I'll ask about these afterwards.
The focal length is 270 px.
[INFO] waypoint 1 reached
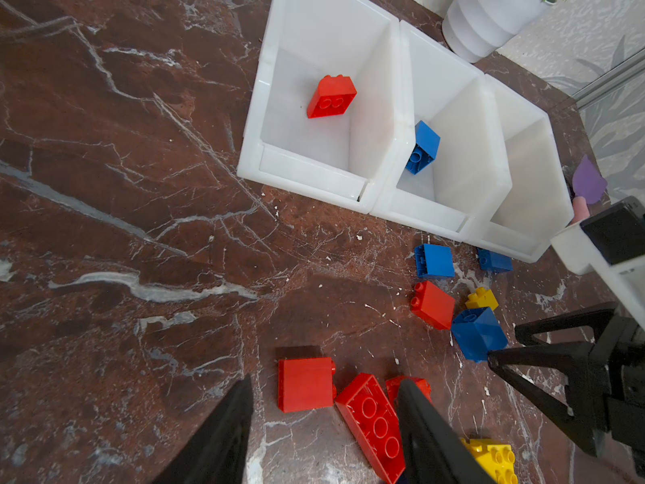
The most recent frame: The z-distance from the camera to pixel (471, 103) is 30.7 cm.
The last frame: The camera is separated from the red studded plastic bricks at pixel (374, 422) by 20.5 cm.
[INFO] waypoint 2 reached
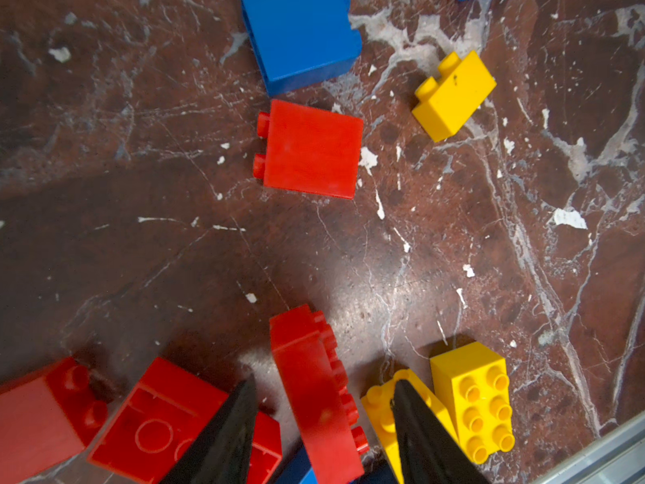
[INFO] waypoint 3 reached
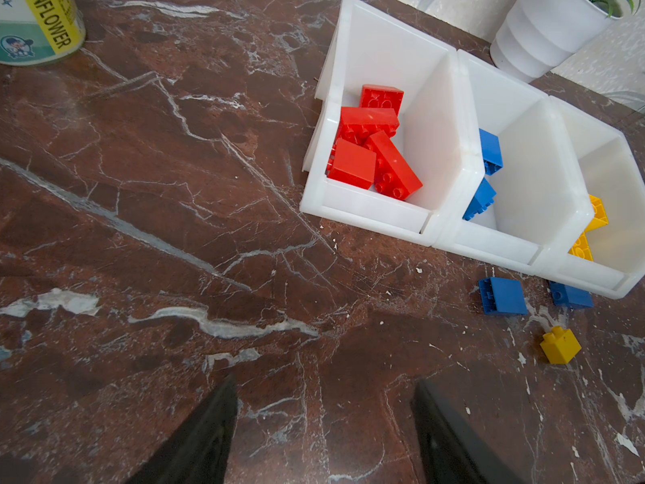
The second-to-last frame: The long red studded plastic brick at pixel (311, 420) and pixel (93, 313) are 9.9 cm apart.
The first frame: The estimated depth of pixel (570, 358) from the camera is 17.9 cm.
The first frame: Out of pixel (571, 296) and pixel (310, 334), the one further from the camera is pixel (571, 296).
